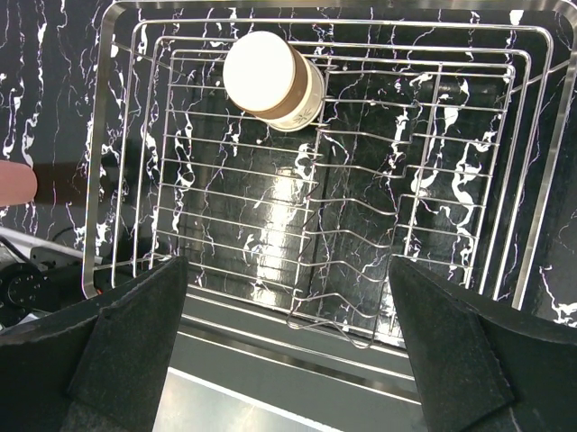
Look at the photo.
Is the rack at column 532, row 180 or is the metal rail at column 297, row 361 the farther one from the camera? the metal rail
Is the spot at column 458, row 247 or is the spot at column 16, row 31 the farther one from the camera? the spot at column 16, row 31
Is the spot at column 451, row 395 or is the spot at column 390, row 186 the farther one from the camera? the spot at column 390, row 186
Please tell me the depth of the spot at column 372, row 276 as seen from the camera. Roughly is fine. 393 mm
